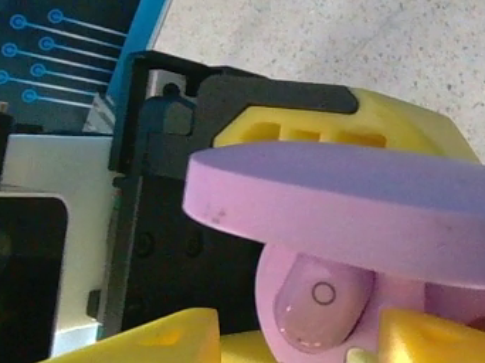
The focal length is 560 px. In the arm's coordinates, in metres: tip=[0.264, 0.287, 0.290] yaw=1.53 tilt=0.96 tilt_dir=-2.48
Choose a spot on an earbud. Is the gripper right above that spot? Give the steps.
Earbud: at (324, 295)
Spot straight below the gripper: (327, 331)
Offset right in the picture: about 0.000 m
Offset up in the picture: about 0.006 m
Picture right, in the arm's axes = (cos(yaw), sin(yaw)) = (cos(1.53), sin(1.53)) = (0.041, 0.999)
Picture up, in the arm's axes = (-sin(yaw), cos(yaw)) = (-0.999, 0.041)
Move = offset right * picture right + offset up * picture up = 0.000 * (0.041, 0.999) + 0.006 * (-0.999, 0.041) = (-0.006, 0.000) m
Goal = tip + move = (0.264, 0.287) + (-0.006, 0.000) = (0.258, 0.287) m
Distance to move = sqrt((-0.006)^2 + 0.000^2) = 0.006 m
Lined up (within 0.02 m)? 0.006 < 0.02, so yes
